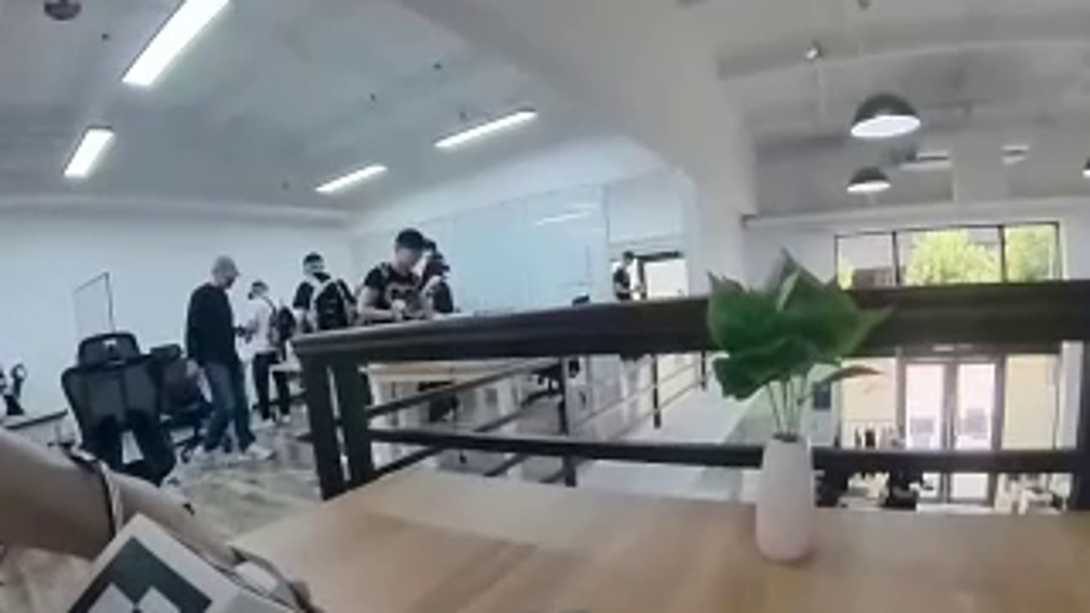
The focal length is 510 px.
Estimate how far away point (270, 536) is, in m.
0.61
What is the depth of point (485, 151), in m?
5.13
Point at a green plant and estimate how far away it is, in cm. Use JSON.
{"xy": [791, 335], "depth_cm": 37.9}
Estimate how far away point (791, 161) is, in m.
5.48
